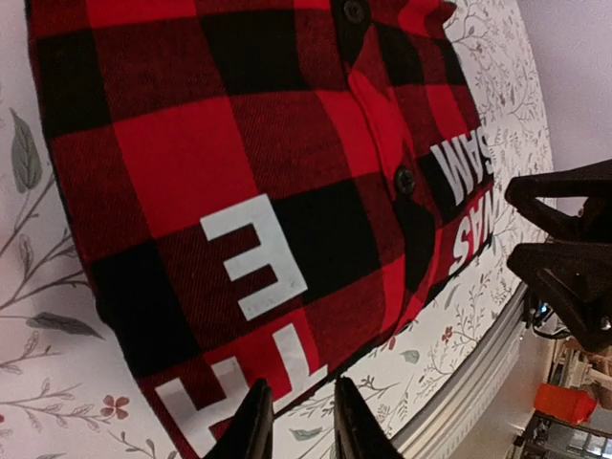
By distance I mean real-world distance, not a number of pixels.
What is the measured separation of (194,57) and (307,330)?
0.341 feet

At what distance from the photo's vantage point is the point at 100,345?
11.7 cm

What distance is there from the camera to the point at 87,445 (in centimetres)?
10.9

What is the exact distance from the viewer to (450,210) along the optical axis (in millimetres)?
164

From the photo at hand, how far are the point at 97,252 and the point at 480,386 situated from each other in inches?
17.21

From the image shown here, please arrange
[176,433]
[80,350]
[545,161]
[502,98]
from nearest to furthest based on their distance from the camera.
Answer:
[176,433]
[80,350]
[502,98]
[545,161]

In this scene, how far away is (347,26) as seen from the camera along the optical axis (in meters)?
0.127

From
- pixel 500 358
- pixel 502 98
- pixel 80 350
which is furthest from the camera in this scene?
pixel 500 358

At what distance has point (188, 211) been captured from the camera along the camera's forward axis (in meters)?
0.097

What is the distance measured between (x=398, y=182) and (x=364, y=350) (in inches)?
3.05

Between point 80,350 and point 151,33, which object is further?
point 80,350

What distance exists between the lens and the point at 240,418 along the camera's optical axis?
0.068 metres

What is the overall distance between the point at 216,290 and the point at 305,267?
32mm

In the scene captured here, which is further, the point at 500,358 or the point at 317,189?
the point at 500,358

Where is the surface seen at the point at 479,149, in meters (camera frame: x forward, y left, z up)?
(0.206, -0.126, 0.054)

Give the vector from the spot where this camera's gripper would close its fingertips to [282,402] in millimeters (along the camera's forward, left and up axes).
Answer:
(17, 8, -15)

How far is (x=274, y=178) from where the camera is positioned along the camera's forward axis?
0.111 meters

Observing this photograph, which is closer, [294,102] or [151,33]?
[151,33]

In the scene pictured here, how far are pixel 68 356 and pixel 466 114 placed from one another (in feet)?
0.892

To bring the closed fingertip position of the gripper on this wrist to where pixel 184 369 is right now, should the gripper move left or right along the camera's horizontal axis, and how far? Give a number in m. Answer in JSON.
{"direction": "left", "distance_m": 0.037}

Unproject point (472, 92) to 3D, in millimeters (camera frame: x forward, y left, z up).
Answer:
(285, -175, 137)

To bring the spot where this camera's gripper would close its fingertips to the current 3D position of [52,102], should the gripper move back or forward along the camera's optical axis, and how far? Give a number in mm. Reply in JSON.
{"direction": "back", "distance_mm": 19}

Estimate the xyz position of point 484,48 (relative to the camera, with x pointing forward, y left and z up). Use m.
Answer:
(0.310, -0.217, 0.212)

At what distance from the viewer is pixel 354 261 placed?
0.123 m

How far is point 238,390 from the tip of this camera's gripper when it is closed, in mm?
23

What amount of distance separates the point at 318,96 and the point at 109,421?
0.175 metres

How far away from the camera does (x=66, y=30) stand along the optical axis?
0.074m
